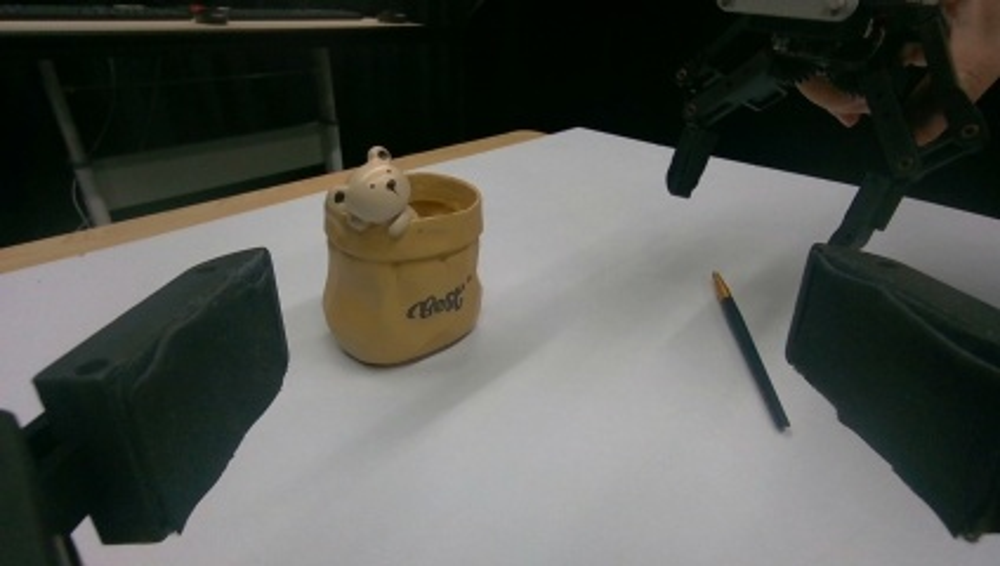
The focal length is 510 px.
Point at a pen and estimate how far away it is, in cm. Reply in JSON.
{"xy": [737, 324], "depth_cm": 29.9}
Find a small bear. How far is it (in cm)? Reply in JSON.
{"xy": [373, 196], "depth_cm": 20.8}
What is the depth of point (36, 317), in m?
0.284
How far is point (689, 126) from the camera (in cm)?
29.2
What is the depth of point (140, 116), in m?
1.604
